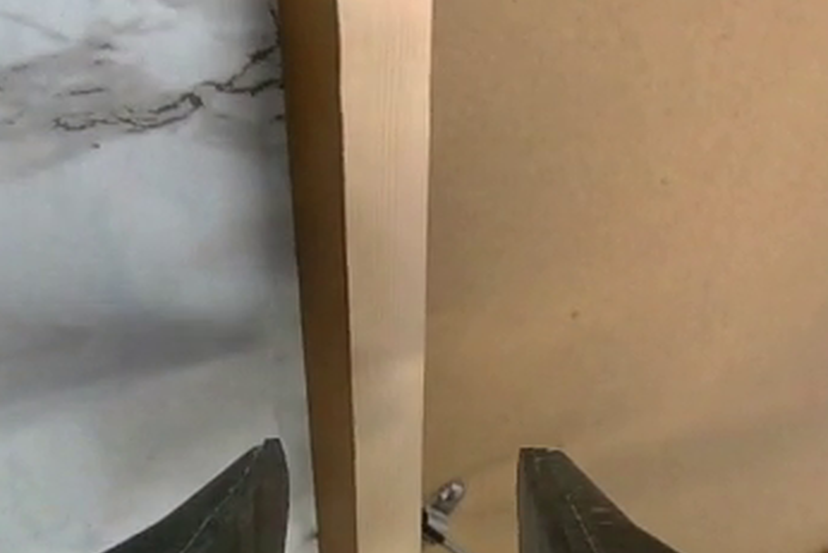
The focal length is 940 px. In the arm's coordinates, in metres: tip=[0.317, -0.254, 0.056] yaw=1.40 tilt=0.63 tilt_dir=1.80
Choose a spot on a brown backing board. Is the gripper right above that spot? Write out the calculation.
Brown backing board: pixel (822, 113)
Spot straight below the gripper: (336, 392)
Gap right in the picture ≈ 0.124 m
Gap up in the picture ≈ 0.022 m
Picture right, in the arm's axes = (cos(yaw), sin(yaw)) = (cos(1.40), sin(1.40)) = (0.170, 0.985)
Picture up, in the arm's axes = (-sin(yaw), cos(yaw)) = (-0.985, 0.170)
Move = gap right × picture right + gap up × picture up = 0.124 × (0.170, 0.985) + 0.022 × (-0.985, 0.170) = (-0.001, 0.126) m
New position = tip + move = (0.317, -0.254) + (-0.001, 0.126) = (0.316, -0.128) m
Distance to move = √((-0.001)² + 0.126²) = 0.126 m
Lined up (within 0.02 m)? 0.126 ≥ 0.02, so no
